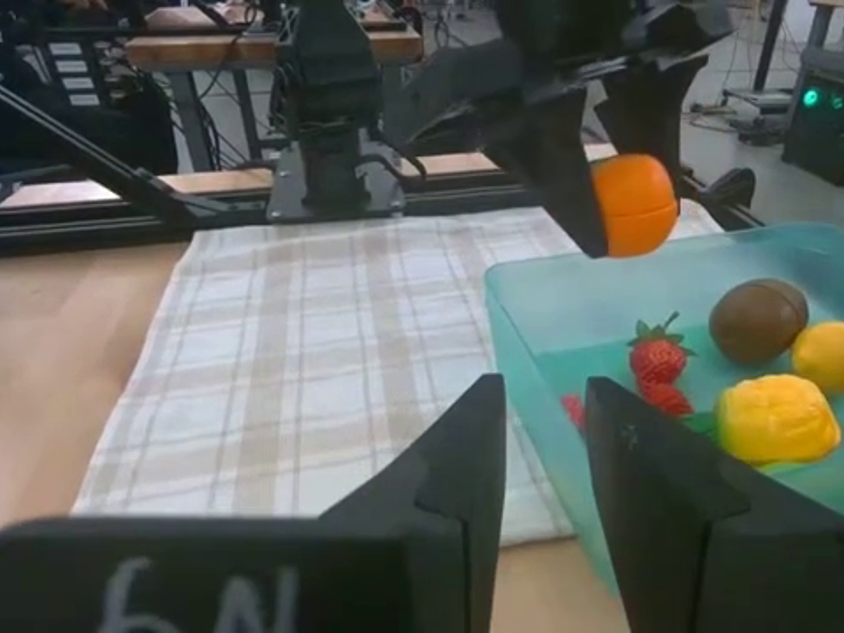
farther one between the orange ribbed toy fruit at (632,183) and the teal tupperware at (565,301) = the teal tupperware
